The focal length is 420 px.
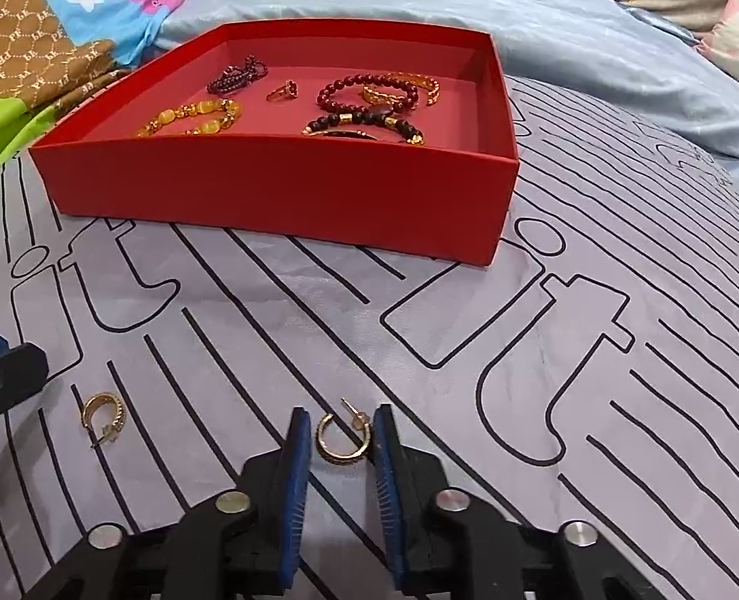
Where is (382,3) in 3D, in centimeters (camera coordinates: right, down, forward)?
(2.1, -36.2, 42.0)

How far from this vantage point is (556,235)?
7.38 inches

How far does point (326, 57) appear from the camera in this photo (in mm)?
325

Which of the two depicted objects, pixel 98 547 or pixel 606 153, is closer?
pixel 98 547

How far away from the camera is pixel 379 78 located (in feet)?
0.91

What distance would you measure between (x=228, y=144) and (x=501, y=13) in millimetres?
494

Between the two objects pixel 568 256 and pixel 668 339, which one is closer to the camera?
pixel 668 339

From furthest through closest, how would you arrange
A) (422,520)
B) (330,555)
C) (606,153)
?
1. (606,153)
2. (330,555)
3. (422,520)

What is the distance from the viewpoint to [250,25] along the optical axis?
12.21 inches

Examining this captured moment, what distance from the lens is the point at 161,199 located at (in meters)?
0.17

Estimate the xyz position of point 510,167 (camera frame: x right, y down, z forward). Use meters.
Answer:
(0.047, -0.045, 0.131)

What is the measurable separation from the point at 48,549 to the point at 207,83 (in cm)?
35.8

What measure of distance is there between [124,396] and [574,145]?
0.971ft

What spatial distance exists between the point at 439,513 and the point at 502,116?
171 millimetres

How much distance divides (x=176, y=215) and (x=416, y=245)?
111 mm

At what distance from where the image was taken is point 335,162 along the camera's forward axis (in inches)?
5.67

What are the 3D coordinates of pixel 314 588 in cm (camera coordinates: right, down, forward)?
(-1.4, 7.8, 9.4)

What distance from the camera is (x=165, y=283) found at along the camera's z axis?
16.3 cm

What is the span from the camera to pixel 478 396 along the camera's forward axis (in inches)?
5.24

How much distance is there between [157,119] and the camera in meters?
0.26

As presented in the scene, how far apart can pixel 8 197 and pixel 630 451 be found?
0.39 m

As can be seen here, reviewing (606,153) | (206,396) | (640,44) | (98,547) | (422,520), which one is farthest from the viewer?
(640,44)

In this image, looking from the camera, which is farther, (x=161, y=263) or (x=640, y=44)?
(x=640, y=44)
